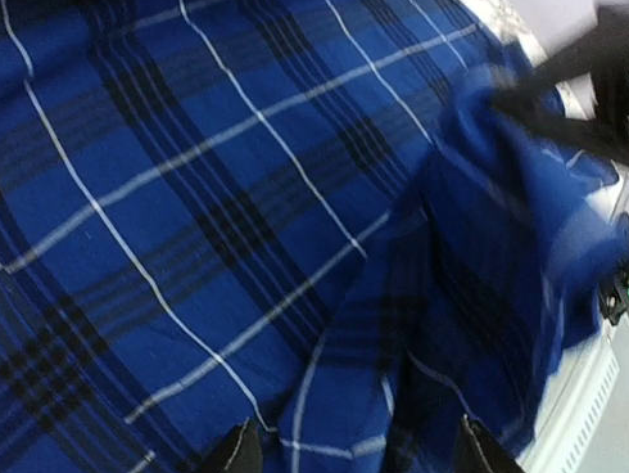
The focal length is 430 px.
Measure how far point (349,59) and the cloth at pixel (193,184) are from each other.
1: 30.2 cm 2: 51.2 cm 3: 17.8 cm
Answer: 3: 17.8 cm
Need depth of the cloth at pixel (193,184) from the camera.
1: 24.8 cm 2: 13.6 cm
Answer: 1: 24.8 cm
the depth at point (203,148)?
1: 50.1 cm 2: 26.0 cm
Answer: 2: 26.0 cm
